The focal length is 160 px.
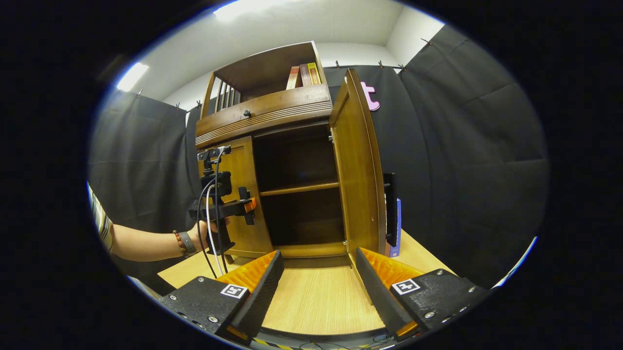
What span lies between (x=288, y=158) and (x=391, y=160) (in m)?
0.645

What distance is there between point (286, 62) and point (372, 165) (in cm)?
91.9

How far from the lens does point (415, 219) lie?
87.8cm

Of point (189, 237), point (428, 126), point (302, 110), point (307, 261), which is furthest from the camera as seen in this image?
point (428, 126)

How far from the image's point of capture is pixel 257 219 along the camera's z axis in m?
0.536

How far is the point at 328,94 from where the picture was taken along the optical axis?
0.458m

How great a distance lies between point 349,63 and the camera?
3.059ft

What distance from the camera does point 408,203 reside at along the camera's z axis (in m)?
0.893

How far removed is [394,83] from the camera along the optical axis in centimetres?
85.8

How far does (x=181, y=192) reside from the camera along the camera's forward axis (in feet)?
3.086

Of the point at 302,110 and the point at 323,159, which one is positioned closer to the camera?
the point at 302,110

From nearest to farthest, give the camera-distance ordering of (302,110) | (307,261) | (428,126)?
(302,110)
(307,261)
(428,126)

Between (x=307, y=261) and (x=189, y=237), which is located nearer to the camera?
(x=189, y=237)

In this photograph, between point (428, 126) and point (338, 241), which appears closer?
point (338, 241)

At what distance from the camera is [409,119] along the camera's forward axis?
857mm

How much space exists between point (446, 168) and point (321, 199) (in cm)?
85.2

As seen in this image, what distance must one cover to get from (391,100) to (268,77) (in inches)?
34.09

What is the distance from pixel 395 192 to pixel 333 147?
0.300 metres

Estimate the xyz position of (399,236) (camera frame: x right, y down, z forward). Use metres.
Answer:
(0.333, 0.251, 0.496)

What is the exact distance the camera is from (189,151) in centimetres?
103.9

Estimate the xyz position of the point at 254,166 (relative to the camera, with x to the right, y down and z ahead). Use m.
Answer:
(-0.203, -0.047, 0.516)

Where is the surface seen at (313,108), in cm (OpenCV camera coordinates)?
(0.3, -26.3, 46.4)

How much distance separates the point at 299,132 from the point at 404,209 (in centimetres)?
86.5
